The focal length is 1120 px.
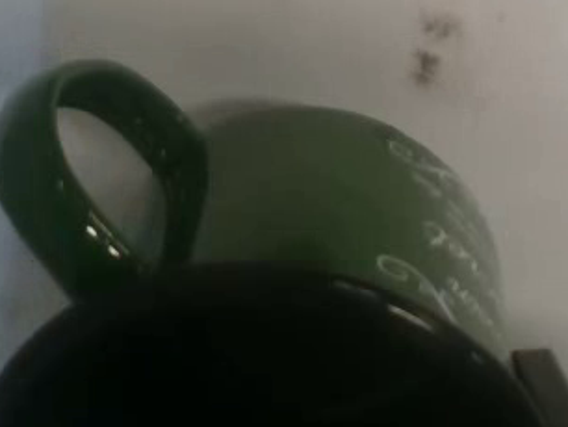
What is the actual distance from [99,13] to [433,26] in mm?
70

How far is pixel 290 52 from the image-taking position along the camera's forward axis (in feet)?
0.781

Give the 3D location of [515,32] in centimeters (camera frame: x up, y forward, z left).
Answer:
(3.8, 23.3, -4.8)

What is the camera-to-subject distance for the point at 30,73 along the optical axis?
24.3cm

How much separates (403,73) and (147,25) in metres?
0.055

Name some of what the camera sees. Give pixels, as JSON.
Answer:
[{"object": "green mug", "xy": [336, 212]}]

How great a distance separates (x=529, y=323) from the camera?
0.814ft

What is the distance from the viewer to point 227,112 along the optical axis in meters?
0.242

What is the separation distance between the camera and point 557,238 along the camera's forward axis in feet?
0.797

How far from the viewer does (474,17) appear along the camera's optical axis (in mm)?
233

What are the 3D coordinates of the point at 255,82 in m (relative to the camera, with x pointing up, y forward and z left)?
(0.028, 0.240, 0.006)

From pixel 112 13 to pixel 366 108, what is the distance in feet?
0.188

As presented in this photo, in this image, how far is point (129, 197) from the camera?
10.16 inches

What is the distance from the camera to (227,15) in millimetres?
237
